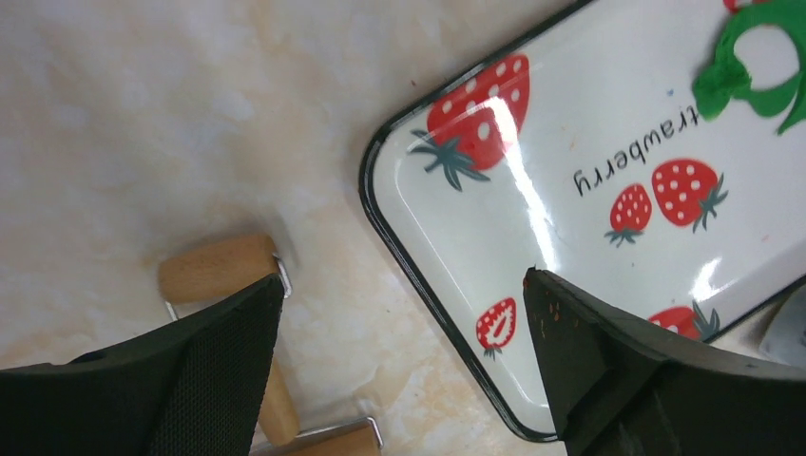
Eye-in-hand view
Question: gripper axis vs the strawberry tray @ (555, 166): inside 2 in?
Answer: no

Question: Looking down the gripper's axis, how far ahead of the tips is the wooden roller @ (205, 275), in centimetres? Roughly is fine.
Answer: approx. 3 cm

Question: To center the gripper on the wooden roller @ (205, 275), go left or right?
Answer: left

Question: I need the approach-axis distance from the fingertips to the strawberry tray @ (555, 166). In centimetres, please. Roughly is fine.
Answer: approx. 11 cm

